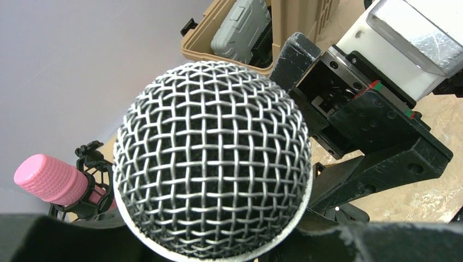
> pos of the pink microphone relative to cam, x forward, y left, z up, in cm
(24.2, 19.6, -4.7)
